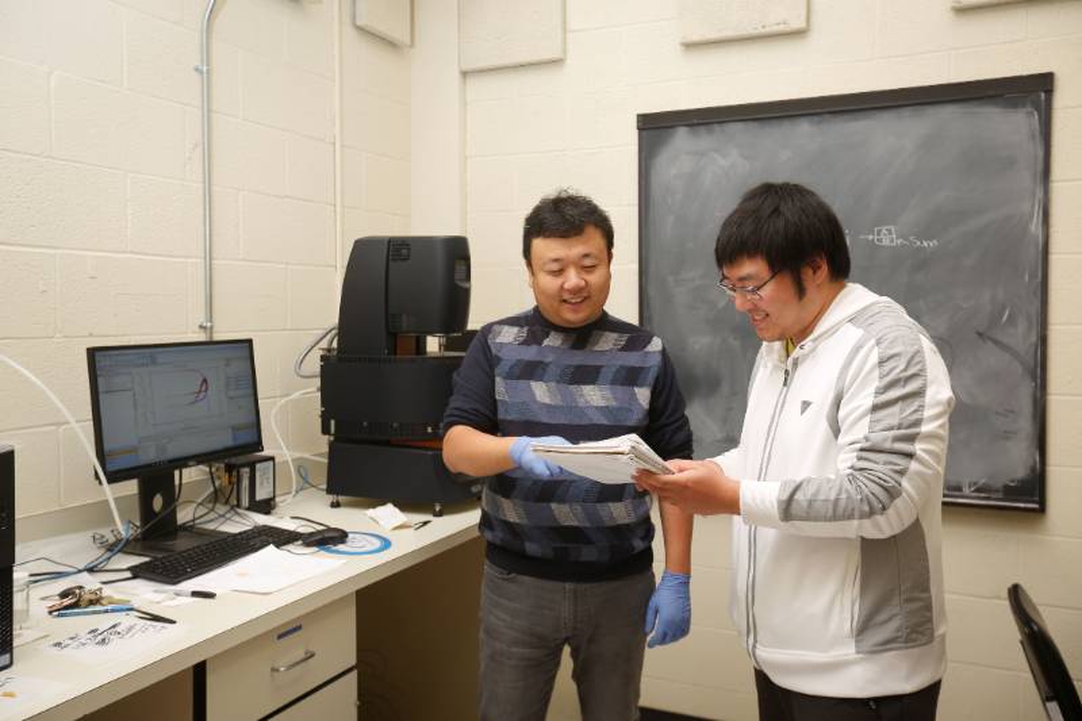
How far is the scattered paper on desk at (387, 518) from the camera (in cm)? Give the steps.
Opposite edges: (365, 511), (409, 524)
True size ≈ 11.9 cm
Size in the image = √((409 − 365)² + (524 − 511)²) = 46 px
Focal length ≈ 810 px
Distance = focal length × true size / size in the image = 810 × 11.9 / 46 = 209.5 cm
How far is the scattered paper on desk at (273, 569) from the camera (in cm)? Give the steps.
Opposite edges: (184, 585), (344, 559)
True size ≈ 33.7 cm
Size in the image = √((344 − 184)² + (585 − 559)²) = 162 px
Distance = focal length × true size / size in the image = 810 × 33.7 / 162 = 168.5 cm
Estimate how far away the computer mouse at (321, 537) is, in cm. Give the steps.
Opposite edges: (300, 539), (348, 534)
True size ≈ 11.3 cm
Size in the image = √((348 − 300)² + (539 − 534)²) = 48 px
Distance = focal length × true size / size in the image = 810 × 11.3 / 48 = 190.7 cm
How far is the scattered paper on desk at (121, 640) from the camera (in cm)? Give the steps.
Opposite edges: (48, 649), (177, 628)
True size ≈ 21.5 cm
Size in the image = √((177 − 48)² + (649 − 628)²) = 131 px
Distance = focal length × true size / size in the image = 810 × 21.5 / 131 = 132.9 cm
